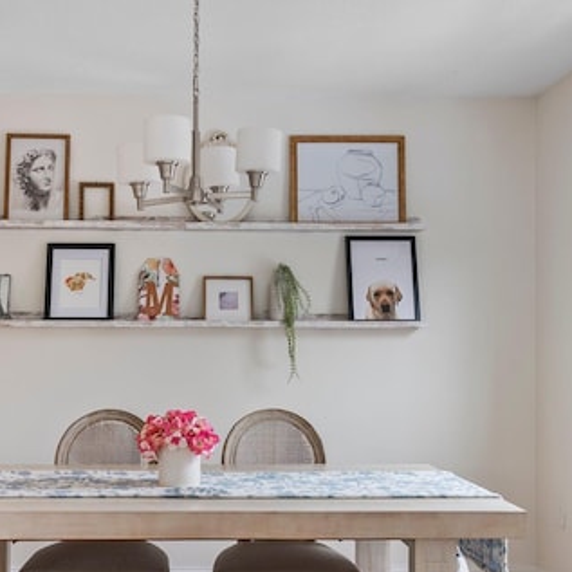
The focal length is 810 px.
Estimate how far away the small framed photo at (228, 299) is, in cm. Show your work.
Edge pixels: (203, 299), (253, 299)
Real size ≈ 25.8 cm
Size in the image = 253 - 203 = 50 px
Distance = focal length · real size / size in the image = 810 · 25.8 / 50 = 418.0 cm
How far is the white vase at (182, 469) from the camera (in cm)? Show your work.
Edge pixels: (157, 466), (201, 466)
Real size ≈ 14.4 cm
Size in the image = 201 - 157 = 44 px
Distance = focal length · real size / size in the image = 810 · 14.4 / 44 = 265.1 cm
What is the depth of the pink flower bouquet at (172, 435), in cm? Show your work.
Edge pixels: (137, 440), (219, 436)
Real size ≈ 27.1 cm
Size in the image = √((219 - 137)² + (440 - 436)²) = 82 px
Distance = focal length · real size / size in the image = 810 · 27.1 / 82 = 267.7 cm
